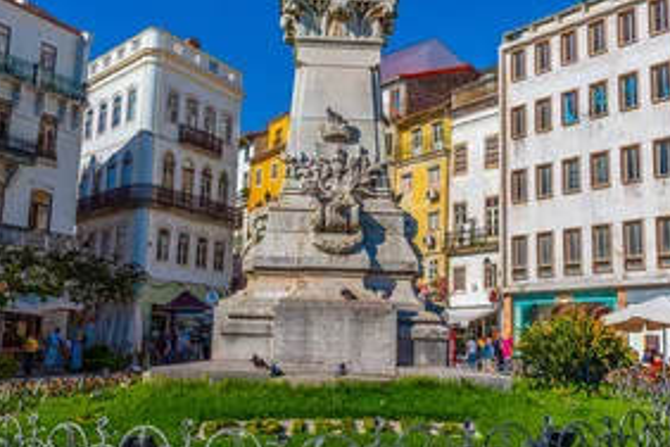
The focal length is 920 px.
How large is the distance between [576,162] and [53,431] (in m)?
36.5

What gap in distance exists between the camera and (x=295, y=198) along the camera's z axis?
14.6m

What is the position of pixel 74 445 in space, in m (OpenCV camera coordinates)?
(-2.37, 2.01, 8.60)

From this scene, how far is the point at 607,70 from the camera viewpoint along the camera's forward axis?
41.3m

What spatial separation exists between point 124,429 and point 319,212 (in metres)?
5.20

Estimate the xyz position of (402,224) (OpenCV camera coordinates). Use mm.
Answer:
(1084, 8, 14640)

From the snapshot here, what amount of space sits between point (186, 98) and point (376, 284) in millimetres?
39027

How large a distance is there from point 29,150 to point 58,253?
5988mm

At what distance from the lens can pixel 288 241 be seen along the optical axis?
565 inches

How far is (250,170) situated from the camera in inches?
2722

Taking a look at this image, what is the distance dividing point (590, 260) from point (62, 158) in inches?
969

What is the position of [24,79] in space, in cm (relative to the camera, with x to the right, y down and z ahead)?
(-1371, -639, 4050)

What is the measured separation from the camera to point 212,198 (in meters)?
53.3

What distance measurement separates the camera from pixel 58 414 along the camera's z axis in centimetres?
1182

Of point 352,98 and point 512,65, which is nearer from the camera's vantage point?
point 352,98

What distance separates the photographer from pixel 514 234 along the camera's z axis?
45.0 m

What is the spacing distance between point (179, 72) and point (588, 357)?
3848cm

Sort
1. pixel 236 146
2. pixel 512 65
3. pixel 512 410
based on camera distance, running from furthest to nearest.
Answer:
pixel 236 146 > pixel 512 65 > pixel 512 410

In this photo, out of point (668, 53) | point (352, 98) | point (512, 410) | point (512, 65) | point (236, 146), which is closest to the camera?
point (512, 410)

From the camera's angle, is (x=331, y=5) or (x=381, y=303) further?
(x=331, y=5)

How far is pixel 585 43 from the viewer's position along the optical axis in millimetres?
42526

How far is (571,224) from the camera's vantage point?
42.1 metres

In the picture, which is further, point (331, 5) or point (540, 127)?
point (540, 127)
